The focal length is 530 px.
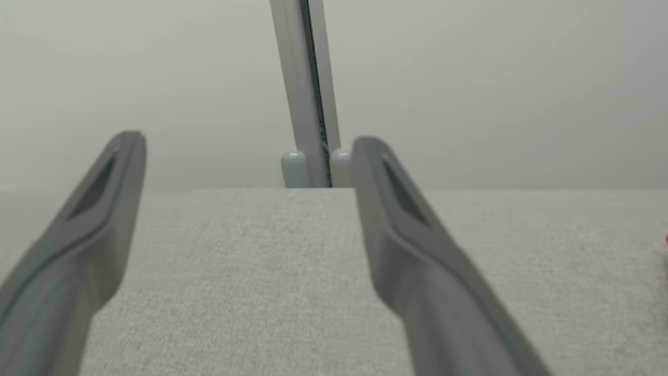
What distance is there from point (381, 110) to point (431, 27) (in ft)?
0.41

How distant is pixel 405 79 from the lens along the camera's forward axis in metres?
0.67

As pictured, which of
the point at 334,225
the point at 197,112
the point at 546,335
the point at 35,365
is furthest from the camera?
the point at 197,112

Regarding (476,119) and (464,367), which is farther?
(476,119)

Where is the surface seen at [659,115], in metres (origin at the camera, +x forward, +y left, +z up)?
(0.646, -0.369, 0.085)

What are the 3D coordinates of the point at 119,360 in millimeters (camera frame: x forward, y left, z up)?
(287, 118, -95)

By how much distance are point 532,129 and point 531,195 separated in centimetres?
29.3

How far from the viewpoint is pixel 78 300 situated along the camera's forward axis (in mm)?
71

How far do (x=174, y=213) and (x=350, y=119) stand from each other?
348 mm

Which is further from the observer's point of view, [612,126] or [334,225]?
[612,126]

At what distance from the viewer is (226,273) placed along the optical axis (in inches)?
13.60

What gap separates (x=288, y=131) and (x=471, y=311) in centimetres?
68.3

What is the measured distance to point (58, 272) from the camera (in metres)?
0.07

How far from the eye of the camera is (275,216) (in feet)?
1.36

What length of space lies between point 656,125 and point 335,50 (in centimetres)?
38.0

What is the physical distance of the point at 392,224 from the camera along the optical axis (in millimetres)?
86

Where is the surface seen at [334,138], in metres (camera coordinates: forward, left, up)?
(0.741, 0.000, 0.070)

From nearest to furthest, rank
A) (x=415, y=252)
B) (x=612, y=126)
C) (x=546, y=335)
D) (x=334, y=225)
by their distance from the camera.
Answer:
(x=415, y=252) < (x=546, y=335) < (x=334, y=225) < (x=612, y=126)

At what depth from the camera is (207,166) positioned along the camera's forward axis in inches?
31.56

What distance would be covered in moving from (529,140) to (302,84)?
0.963 ft

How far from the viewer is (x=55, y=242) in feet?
0.24

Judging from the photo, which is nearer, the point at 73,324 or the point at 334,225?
the point at 73,324

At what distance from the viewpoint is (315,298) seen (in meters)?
0.32
